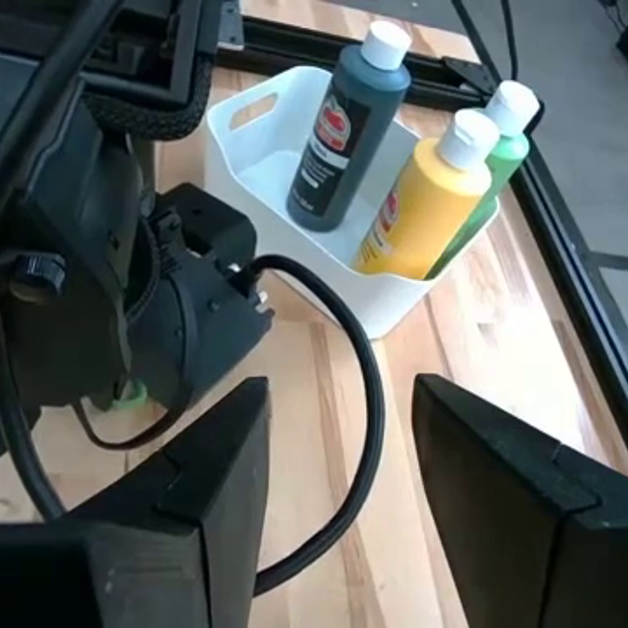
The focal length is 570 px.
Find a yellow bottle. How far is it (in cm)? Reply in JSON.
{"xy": [443, 184], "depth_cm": 30.7}
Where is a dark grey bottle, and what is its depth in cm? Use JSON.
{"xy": [368, 84], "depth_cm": 35.7}
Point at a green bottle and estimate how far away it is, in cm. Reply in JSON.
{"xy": [513, 107], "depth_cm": 34.2}
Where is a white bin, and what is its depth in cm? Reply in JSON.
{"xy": [253, 150], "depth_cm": 46.6}
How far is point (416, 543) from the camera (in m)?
0.339
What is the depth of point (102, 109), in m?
0.155
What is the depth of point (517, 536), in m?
0.071
